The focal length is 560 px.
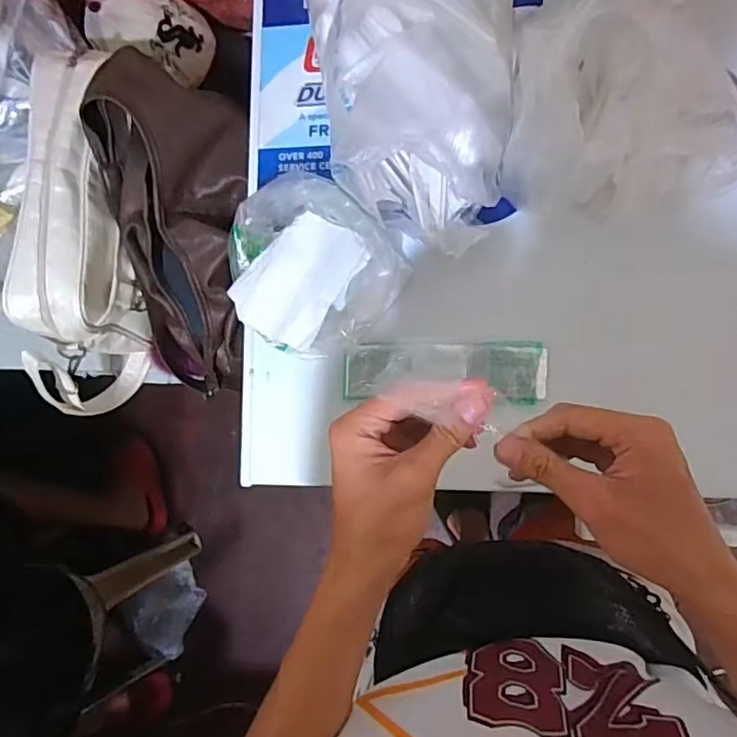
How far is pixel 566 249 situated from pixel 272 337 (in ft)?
1.005

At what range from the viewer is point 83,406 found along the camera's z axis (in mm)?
691

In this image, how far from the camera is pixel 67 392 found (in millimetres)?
659

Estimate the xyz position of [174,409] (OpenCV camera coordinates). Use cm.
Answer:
(-50.8, 10.8, 146.9)

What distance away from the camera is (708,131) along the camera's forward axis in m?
0.507

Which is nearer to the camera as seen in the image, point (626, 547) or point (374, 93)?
point (626, 547)

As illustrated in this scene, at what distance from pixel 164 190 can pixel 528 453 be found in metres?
0.473

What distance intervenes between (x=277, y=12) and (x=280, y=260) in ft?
0.989

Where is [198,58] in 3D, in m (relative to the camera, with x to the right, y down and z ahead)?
(-0.224, -0.408, 0.738)

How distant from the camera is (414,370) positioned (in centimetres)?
56.7

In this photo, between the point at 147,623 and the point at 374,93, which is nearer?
the point at 374,93

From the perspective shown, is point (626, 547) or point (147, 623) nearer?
point (626, 547)

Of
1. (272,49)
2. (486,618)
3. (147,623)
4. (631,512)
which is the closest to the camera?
(631,512)

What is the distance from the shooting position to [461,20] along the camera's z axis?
1.656ft

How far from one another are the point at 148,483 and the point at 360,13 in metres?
1.223

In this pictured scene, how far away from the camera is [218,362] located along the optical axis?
2.329 ft

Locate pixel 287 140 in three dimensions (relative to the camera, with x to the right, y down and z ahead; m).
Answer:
(-0.089, -0.250, 0.614)

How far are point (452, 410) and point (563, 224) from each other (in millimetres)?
312

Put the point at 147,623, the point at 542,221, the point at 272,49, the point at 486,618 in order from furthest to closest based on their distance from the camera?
the point at 147,623
the point at 272,49
the point at 542,221
the point at 486,618

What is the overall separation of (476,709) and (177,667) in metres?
1.321

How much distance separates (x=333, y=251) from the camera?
0.546 m

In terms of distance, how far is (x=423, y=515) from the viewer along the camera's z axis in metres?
0.328

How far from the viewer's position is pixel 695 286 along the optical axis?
0.554 meters
